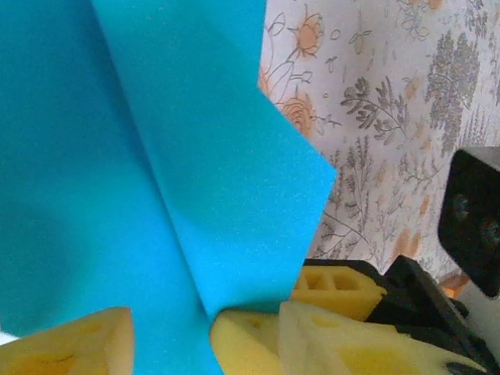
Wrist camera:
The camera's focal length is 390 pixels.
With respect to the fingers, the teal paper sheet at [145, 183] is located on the left.
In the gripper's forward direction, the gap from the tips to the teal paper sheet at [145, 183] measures 0.03 meters.
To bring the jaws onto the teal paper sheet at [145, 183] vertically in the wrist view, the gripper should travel 0.02 meters up.
